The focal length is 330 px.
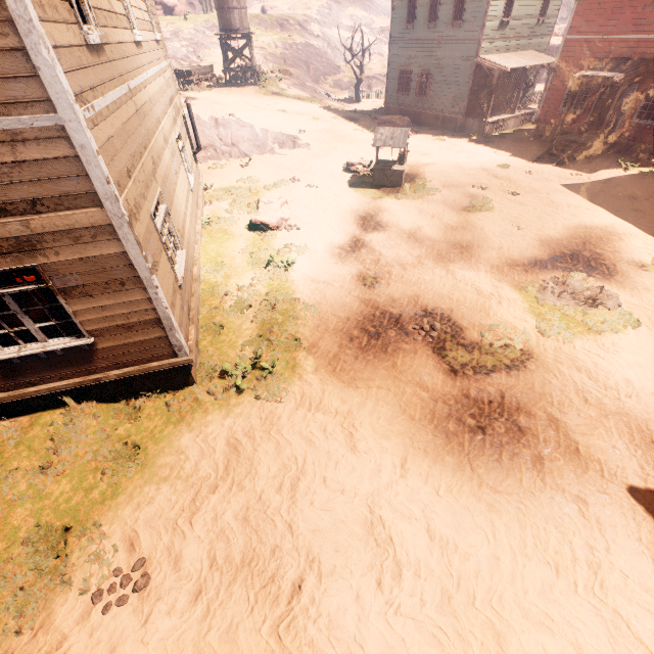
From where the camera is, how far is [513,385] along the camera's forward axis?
22.7 ft

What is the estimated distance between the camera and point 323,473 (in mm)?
5648

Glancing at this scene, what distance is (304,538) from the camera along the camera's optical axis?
494 centimetres

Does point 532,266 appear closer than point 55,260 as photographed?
No

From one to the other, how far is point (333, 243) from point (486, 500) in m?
9.00

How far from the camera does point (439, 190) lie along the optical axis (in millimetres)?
14961

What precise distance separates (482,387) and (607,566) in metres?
3.17

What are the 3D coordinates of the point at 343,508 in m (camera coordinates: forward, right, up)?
(5.22, 0.27, -2.90)

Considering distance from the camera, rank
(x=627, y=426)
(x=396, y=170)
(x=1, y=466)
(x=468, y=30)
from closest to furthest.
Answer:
(x=1, y=466) < (x=627, y=426) < (x=396, y=170) < (x=468, y=30)

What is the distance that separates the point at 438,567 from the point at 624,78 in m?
21.4

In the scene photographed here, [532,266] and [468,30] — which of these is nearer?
[532,266]

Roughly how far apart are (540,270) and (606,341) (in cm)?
301

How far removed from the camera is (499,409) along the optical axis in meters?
6.50

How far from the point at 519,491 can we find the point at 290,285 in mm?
7353

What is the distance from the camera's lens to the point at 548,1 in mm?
21453

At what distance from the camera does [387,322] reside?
8523mm

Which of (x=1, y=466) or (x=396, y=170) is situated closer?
(x=1, y=466)

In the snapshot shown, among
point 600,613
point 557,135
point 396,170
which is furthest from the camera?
point 557,135

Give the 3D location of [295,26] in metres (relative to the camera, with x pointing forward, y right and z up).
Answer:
(44.12, -4.21, 40.61)

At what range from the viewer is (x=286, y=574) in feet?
15.1

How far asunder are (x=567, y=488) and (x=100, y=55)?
10.0 meters

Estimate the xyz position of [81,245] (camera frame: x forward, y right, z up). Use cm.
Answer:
(465, -349, 115)

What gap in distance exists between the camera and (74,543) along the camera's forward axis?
4.99 meters
